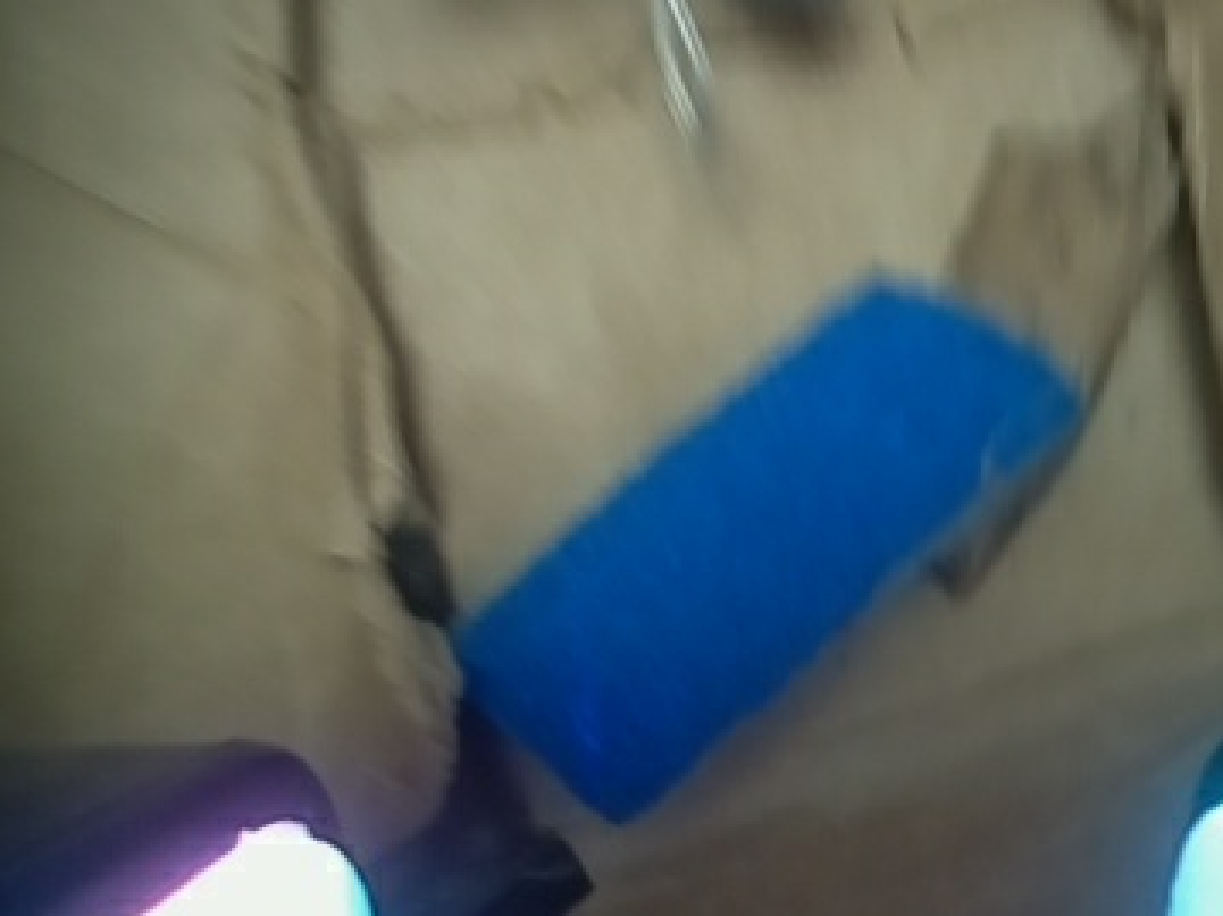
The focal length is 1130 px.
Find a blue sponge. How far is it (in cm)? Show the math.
Location: (901, 423)
Edge pixels: (523, 741), (1000, 334)
Size in the image = √((1000 - 523)² + (741 - 334)²) = 627 px
True size ≈ 6.5 cm
Distance from the camera = focal length × true size / size in the image = 1130 × 6.5 / 627 = 11.7 cm
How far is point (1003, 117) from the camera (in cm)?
14.4
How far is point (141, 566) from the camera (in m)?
0.137
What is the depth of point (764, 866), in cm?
14.6
